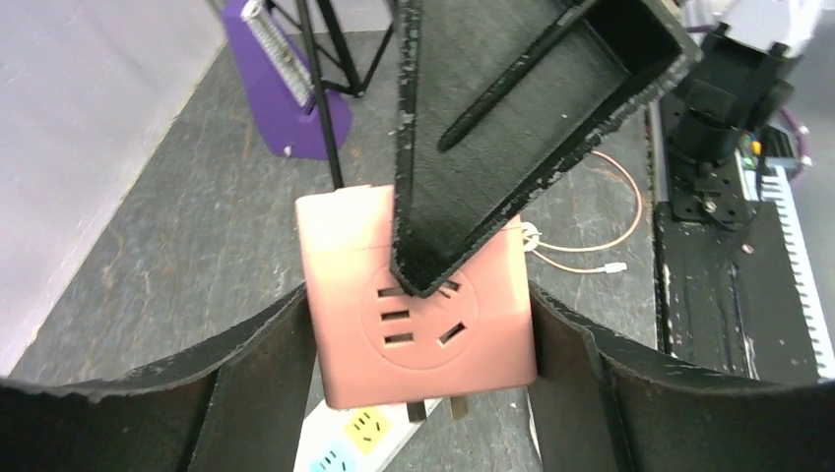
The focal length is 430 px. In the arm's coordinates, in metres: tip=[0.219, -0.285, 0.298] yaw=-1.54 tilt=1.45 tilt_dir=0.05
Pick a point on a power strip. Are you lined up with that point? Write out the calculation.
Power strip: pixel (352, 442)
Where the gripper would land, going straight down: (418, 290)
Offset right in the image ≈ -0.117 m
Offset up in the image ≈ -0.015 m
Image right, in the arm's axes = (cos(yaw), sin(yaw)) = (cos(-1.54), sin(-1.54)) = (0.031, -1.000)
Image up, in the arm's axes = (-sin(yaw), cos(yaw)) = (1.000, 0.031)
Move = offset right × image right + offset up × image up = -0.117 × (0.031, -1.000) + (-0.015) × (1.000, 0.031) = (-0.019, 0.117) m
Goal = tip + move = (0.219, -0.285) + (-0.019, 0.117) = (0.200, -0.168) m
Distance to move = √((-0.019)² + 0.117²) = 0.119 m
Lined up (within 0.02 m)? 0.119 ≥ 0.02, so no
